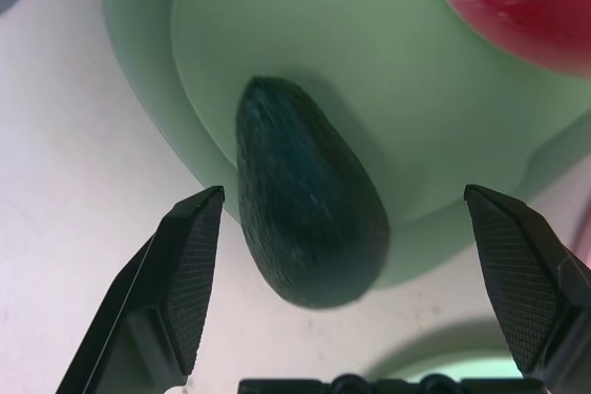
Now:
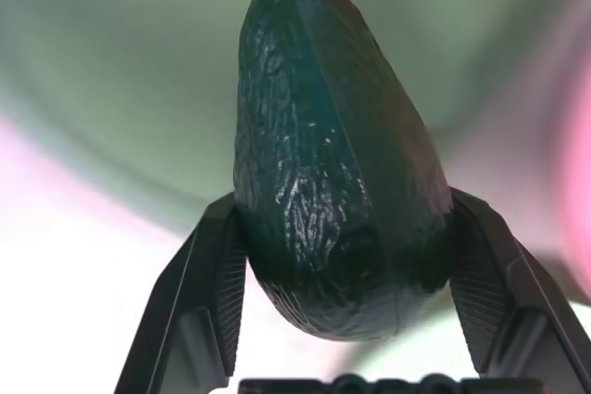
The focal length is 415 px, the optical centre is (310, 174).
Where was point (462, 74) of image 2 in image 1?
[517, 161]
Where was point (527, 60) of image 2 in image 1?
[570, 162]
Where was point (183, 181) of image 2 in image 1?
hidden
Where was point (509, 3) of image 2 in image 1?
[568, 113]
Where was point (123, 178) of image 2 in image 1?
[204, 179]
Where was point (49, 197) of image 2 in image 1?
[129, 180]
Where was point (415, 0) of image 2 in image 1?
[497, 92]
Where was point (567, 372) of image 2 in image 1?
on the gripper
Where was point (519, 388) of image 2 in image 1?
on the gripper
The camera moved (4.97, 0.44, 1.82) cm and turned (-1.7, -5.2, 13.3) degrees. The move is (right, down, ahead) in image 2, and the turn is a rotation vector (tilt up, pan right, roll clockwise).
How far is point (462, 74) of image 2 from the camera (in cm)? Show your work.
Match in image 1: (517, 161)
Lens distortion: small
Without the rotation = (517, 161) rotated by (1.7, 5.2, -13.3) degrees = (556, 93)
Parallax in x = 556 - 462 = 94 px
Pixels from centre = 556 - 310 = 246 px
Depth = (focal length * move right - pixels from centre * move ahead) / parallax = (415 * 4.97 - 246 * 1.82) / 94 = (2062.55 - 447.72) / 94 = 1614.83 / 94 = 17.2 cm
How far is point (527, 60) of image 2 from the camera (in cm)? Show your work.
Match in image 1: (570, 162)
Lens distortion: small
Without the rotation = (570, 162) rotated by (1.7, 5.2, -13.3) degrees = (614, 80)
Parallax in x = 614 - 527 = 87 px
Pixels from centre = 614 - 310 = 304 px
Depth = (focal length * move right - pixels from centre * move ahead) / parallax = (415 * 4.97 - 304 * 1.82) / 87 = (2062.55 - 553.28) / 87 = 1509.27 / 87 = 17.3 cm
